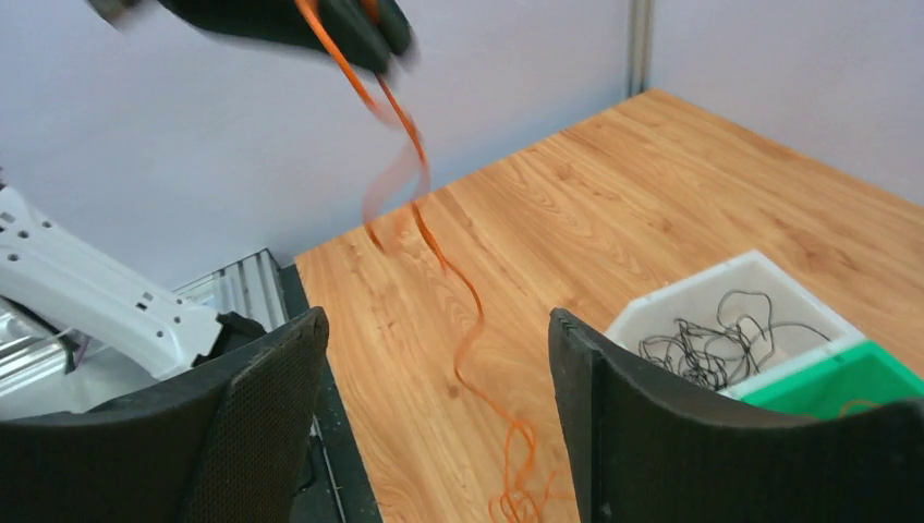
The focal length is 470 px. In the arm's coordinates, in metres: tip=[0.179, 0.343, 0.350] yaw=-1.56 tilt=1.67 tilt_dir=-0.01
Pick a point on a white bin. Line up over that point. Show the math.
White bin: pixel (688, 300)
Going straight down, the gripper lands: below the image
Gap right in the image ≈ 0.185 m
Gap up in the image ≈ 0.212 m
Image right, in the arm's axes = (cos(yaw), sin(yaw)) = (cos(-1.56), sin(-1.56)) = (0.011, -1.000)
Image up, in the arm's axes = (-sin(yaw), cos(yaw)) = (1.000, 0.011)
Move = gap right · image right + gap up · image up = 0.185 · (0.011, -1.000) + 0.212 · (1.000, 0.011) = (0.214, -0.183) m
Goal = tip + move = (0.179, 0.343) + (0.214, -0.183) = (0.393, 0.160) m
Length of the move = √(0.214² + (-0.183)²) = 0.282 m
Lined up before moving (within 0.02 m)? 0.282 ≥ 0.02, so no
